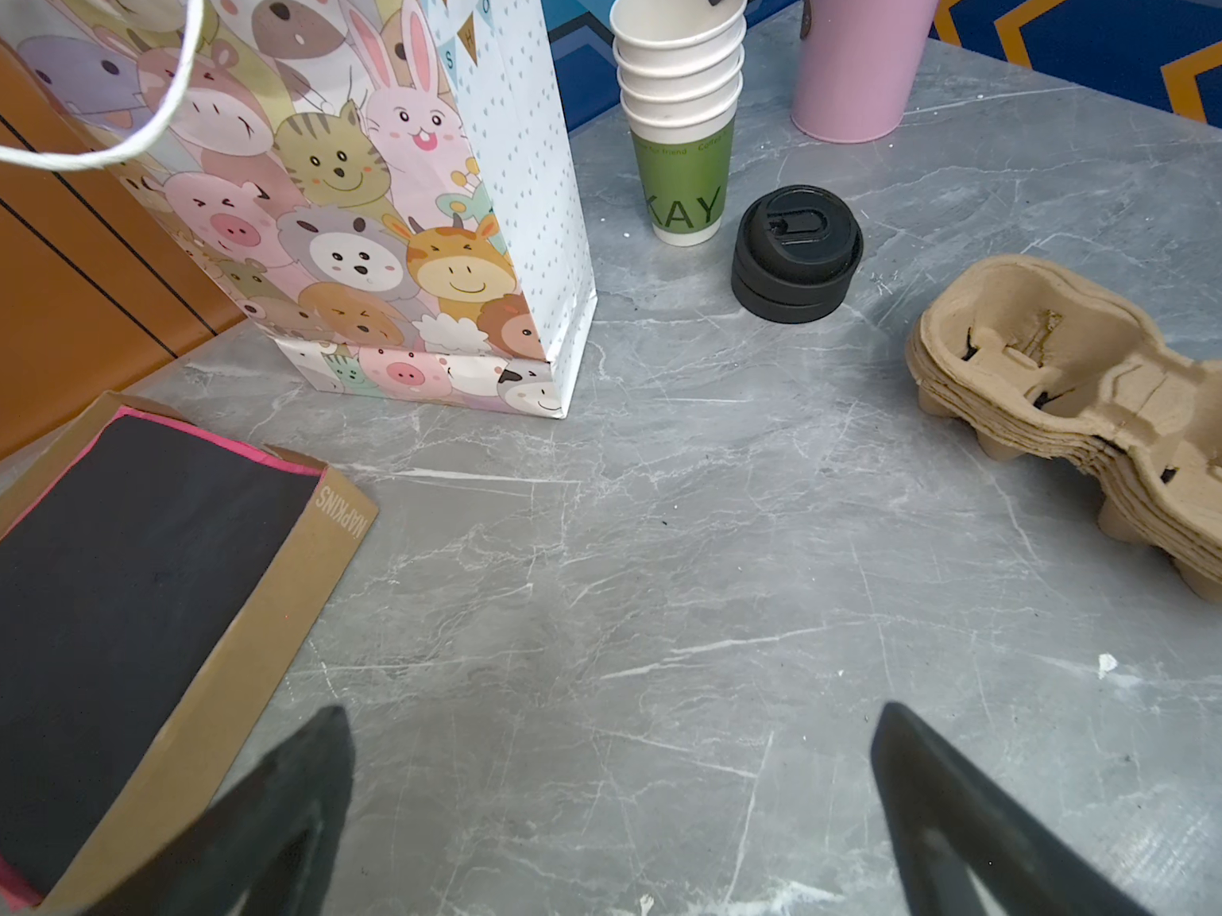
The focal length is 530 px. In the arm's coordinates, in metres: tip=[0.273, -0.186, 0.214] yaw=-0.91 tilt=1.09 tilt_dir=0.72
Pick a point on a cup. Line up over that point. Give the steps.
Cup: pixel (683, 149)
Where the gripper would land: (664, 799)
Error right in the image ≈ 0.037 m
Error up in the image ≈ 0.365 m
Image right, in the arm's axes = (cos(yaw), sin(yaw)) = (cos(-0.91), sin(-0.91)) = (0.614, -0.790)
Image up, in the arm's axes = (-sin(yaw), cos(yaw)) = (0.790, 0.614)
Move = error right × image right + error up × image up = 0.037 × (0.614, -0.790) + 0.365 × (0.790, 0.614) = (0.311, 0.195) m
Target = tip + move = (0.273, -0.186) + (0.311, 0.195) = (0.584, 0.009) m
Length of the move = √(0.311² + 0.195²) = 0.367 m
Lined up before moving (within 0.02 m)? 0.367 ≥ 0.02, so no
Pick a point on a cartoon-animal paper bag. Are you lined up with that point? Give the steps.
Cartoon-animal paper bag: pixel (355, 175)
Where the gripper would land: (664, 799)
Error right in the image ≈ -0.121 m
Error up in the image ≈ 0.216 m
Image right, in the arm's axes = (cos(yaw), sin(yaw)) = (cos(-0.91), sin(-0.91)) = (0.614, -0.790)
Image up, in the arm's axes = (-sin(yaw), cos(yaw)) = (0.790, 0.614)
Move = error right × image right + error up × image up = -0.121 × (0.614, -0.790) + 0.216 × (0.790, 0.614) = (0.096, 0.228) m
Target = tip + move = (0.273, -0.186) + (0.096, 0.228) = (0.369, 0.042) m
Length of the move = √(0.096² + 0.228²) = 0.247 m
Lined up (within 0.02 m)? 0.247 ≥ 0.02, so no
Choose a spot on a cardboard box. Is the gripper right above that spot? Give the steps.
Cardboard box: pixel (175, 782)
Where the gripper would land: (664, 799)
Error right in the image ≈ -0.233 m
Error up in the image ≈ 0.006 m
Image right, in the arm's axes = (cos(yaw), sin(yaw)) = (cos(-0.91), sin(-0.91)) = (0.614, -0.790)
Image up, in the arm's axes = (-sin(yaw), cos(yaw)) = (0.790, 0.614)
Move = error right × image right + error up × image up = -0.233 × (0.614, -0.790) + 0.006 × (0.790, 0.614) = (-0.138, 0.188) m
Target = tip + move = (0.273, -0.186) + (-0.138, 0.188) = (0.135, 0.002) m
Length of the move = √((-0.138)² + 0.188²) = 0.233 m
Lined up (within 0.02 m)? 0.233 ≥ 0.02, so no
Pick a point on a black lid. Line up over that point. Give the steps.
Black lid: pixel (800, 245)
Where the gripper would land: (664, 799)
Error right in the image ≈ 0.113 m
Error up in the image ≈ 0.301 m
Image right, in the arm's axes = (cos(yaw), sin(yaw)) = (cos(-0.91), sin(-0.91)) = (0.614, -0.790)
Image up, in the arm's axes = (-sin(yaw), cos(yaw)) = (0.790, 0.614)
Move = error right × image right + error up × image up = 0.113 × (0.614, -0.790) + 0.301 × (0.790, 0.614) = (0.307, 0.096) m
Target = tip + move = (0.273, -0.186) + (0.307, 0.096) = (0.580, -0.090) m
Length of the move = √(0.307² + 0.096²) = 0.322 m
Lined up before moving (within 0.02 m)? 0.322 ≥ 0.02, so no
